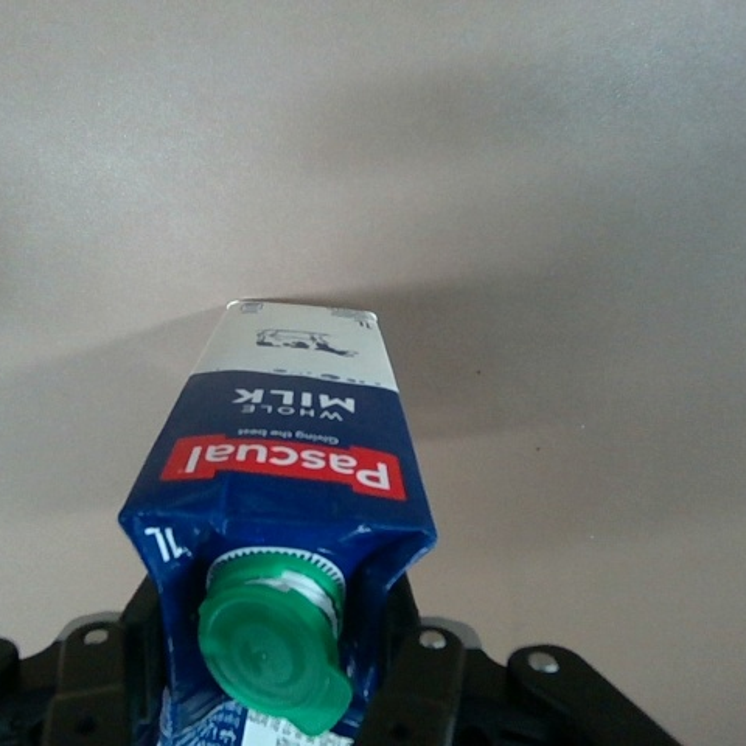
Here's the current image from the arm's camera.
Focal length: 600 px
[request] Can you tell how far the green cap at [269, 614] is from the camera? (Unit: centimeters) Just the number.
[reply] 12.0
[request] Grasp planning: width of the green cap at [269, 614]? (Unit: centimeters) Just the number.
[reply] 2.9
